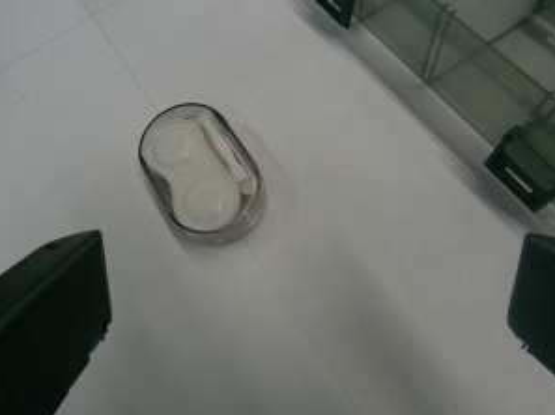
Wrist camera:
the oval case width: 42 millimetres.
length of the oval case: 64 millimetres.
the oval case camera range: 165 millimetres.
